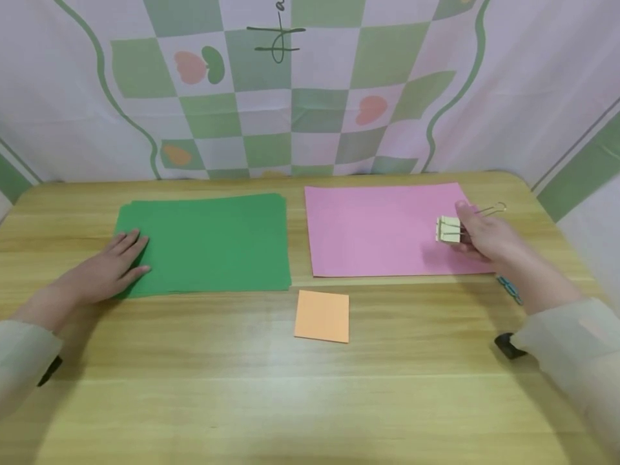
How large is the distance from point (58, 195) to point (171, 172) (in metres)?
0.227

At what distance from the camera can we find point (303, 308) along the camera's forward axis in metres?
0.456

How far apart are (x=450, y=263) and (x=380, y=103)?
11.91 inches

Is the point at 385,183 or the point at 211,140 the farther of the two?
the point at 385,183

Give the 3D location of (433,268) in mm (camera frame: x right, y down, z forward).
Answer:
(195, 65, 517)

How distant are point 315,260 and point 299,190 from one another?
0.563 feet

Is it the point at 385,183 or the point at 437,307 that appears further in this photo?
the point at 385,183

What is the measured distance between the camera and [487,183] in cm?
64.9

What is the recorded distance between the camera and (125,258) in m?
0.452

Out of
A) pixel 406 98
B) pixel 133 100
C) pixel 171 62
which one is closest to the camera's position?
pixel 171 62

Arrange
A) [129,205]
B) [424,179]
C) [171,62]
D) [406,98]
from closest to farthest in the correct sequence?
[171,62], [406,98], [129,205], [424,179]

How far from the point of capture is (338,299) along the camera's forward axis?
467 millimetres

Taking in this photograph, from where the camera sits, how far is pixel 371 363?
41.9 centimetres

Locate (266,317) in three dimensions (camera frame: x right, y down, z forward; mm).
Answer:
(-64, 139, 448)

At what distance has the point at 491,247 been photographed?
409 millimetres

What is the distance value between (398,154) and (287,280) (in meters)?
0.346

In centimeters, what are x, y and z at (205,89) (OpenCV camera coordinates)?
(-15.2, -23.3, 43.7)

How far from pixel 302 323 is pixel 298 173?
0.336 meters

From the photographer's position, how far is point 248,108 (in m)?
0.476

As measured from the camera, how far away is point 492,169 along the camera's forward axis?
658 mm

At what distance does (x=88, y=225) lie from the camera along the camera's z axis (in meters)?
0.530

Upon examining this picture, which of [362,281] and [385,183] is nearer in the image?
[362,281]

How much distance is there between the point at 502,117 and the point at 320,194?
1.067 feet
